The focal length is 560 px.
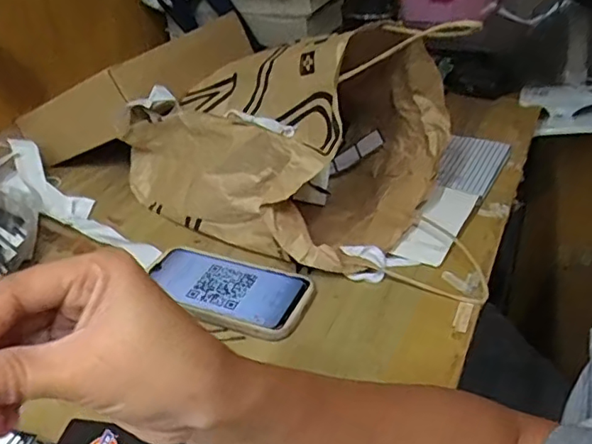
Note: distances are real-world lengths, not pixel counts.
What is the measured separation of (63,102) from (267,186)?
0.300 metres

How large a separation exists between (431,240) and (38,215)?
0.434 metres

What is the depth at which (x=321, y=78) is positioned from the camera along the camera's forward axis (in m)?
0.505

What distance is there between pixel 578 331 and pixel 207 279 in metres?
1.071

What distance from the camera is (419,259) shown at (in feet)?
1.821

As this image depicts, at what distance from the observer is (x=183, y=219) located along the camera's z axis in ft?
2.018

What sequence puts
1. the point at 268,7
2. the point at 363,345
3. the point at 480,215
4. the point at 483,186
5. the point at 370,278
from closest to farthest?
the point at 363,345, the point at 370,278, the point at 480,215, the point at 483,186, the point at 268,7

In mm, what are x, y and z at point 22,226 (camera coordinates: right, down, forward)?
(-274, 5, 566)

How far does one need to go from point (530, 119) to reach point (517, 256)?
543 mm

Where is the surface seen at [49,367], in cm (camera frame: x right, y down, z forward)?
(-8.5, 5.0, 19.6)

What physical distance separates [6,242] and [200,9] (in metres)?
0.525

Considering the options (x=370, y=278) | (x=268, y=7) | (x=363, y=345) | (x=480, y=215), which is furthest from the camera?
(x=268, y=7)

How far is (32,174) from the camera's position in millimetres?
669

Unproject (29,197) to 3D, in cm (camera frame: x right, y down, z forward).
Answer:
(-30.3, -2.8, 64.2)

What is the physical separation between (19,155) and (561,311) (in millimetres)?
1151

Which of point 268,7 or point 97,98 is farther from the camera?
point 268,7

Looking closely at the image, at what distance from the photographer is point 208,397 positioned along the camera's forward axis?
8.31 inches

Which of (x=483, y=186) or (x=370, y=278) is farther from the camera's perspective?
(x=483, y=186)

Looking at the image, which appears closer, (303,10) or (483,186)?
(483,186)

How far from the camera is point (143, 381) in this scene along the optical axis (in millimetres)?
203

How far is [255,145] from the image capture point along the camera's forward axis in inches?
20.02

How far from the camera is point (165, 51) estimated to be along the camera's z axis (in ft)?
2.870

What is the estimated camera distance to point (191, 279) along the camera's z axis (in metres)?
0.534
